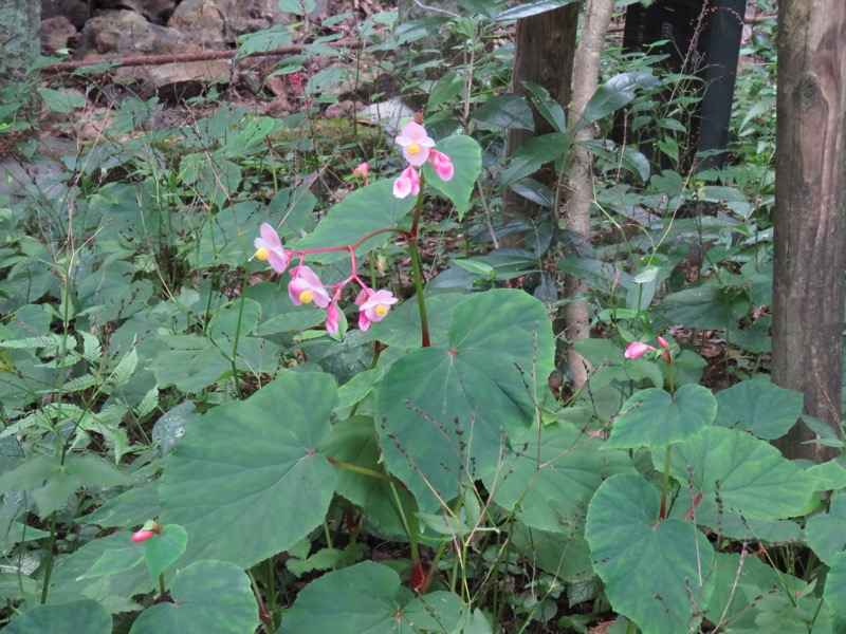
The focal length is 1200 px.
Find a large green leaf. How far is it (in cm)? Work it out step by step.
Position in the image: (465, 395)
Edge pixels: (406, 484), (533, 298)
Size in pixels = √((533 - 406)² + (484 - 298)²) = 225 px
True size ≈ 14.3 cm
Distance = focal length · true size / size in pixels = 1200 · 14.3 / 225 = 76.3 cm
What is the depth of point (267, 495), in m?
0.760
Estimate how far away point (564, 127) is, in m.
1.156
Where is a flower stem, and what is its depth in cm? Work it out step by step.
Position in the image: (417, 267)
Edge pixels: (421, 174), (423, 346)
Size in pixels = √((423 - 421)² + (346 - 174)²) = 172 px
True size ≈ 11.1 cm
Distance = focal length · true size / size in pixels = 1200 · 11.1 / 172 = 77.4 cm
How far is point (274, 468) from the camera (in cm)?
77.4
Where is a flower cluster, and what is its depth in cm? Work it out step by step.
Position in the image: (317, 288)
Edge pixels: (253, 243), (383, 318)
Size in pixels = √((383 - 253)² + (318 - 243)²) = 150 px
True size ≈ 9.7 cm
Distance = focal length · true size / size in pixels = 1200 · 9.7 / 150 = 77.6 cm
